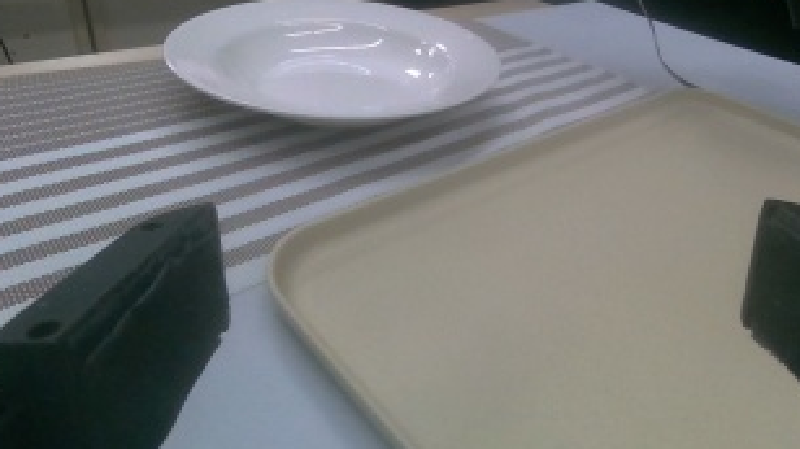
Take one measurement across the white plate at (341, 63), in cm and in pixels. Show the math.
Physical span ~ 20.6 cm
Edge pixels: (164, 51), (498, 73)
Span in the image = sqrt((498 - 164)**2 + (73 - 51)**2) = 335 px
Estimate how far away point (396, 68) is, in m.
0.42
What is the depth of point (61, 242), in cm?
23.6
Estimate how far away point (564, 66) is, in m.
0.49
